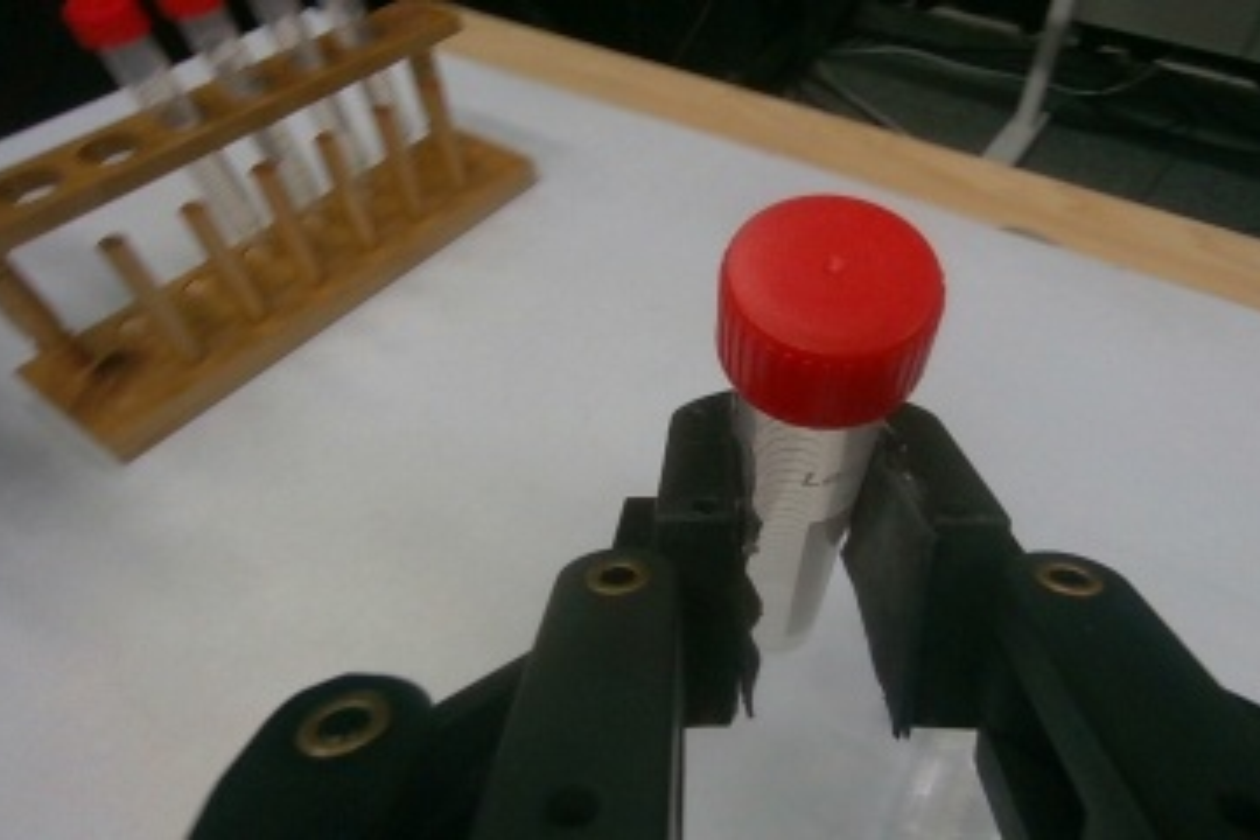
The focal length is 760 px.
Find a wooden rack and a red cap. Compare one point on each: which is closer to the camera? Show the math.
Wooden rack: at (134, 372), depth ≈ 30.8 cm
Red cap: at (831, 274), depth ≈ 6.5 cm
Compare the depths: 6.5 < 30.8
Closer to the camera: red cap
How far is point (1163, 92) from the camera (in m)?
1.766
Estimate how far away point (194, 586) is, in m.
0.264
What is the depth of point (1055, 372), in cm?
33.6
